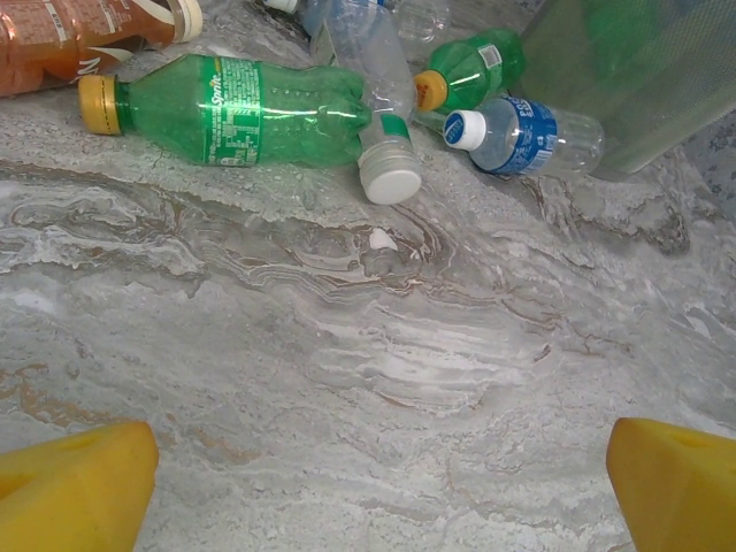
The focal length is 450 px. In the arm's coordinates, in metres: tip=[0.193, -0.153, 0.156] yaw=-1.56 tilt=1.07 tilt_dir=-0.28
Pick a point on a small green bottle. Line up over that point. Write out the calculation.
Small green bottle: pixel (225, 112)
Going straight down, the gripper lands at: (236, 504)
Gap right in the picture ≈ -0.046 m
Gap up in the picture ≈ 0.186 m
Picture right, in the arm's axes = (cos(yaw), sin(yaw)) = (cos(-1.56), sin(-1.56)) = (0.011, -1.000)
Picture up, in the arm's axes = (-sin(yaw), cos(yaw)) = (1.000, 0.011)
Move = gap right × picture right + gap up × picture up = -0.046 × (0.011, -1.000) + 0.186 × (1.000, 0.011) = (0.185, 0.048) m
Goal = tip + move = (0.193, -0.153) + (0.185, 0.048) = (0.378, -0.105) m
Distance to move = √(0.185² + 0.048²) = 0.191 m
Already lined up (within 0.02 m)? 0.191 ≥ 0.02, so no
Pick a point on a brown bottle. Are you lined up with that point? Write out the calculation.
Brown bottle: pixel (54, 40)
Going straight down, the gripper lands at: (236, 504)
Gap right in the picture ≈ -0.131 m
Gap up in the picture ≈ 0.197 m
Picture right, in the arm's axes = (cos(yaw), sin(yaw)) = (cos(-1.56), sin(-1.56)) = (0.011, -1.000)
Picture up, in the arm's axes = (-sin(yaw), cos(yaw)) = (1.000, 0.011)
Move = gap right × picture right + gap up × picture up = -0.131 × (0.011, -1.000) + 0.197 × (1.000, 0.011) = (0.196, 0.133) m
Goal = tip + move = (0.193, -0.153) + (0.196, 0.133) = (0.389, -0.020) m
Distance to move = √(0.196² + 0.133²) = 0.237 m
Lined up (within 0.02 m)? 0.237 ≥ 0.02, so no
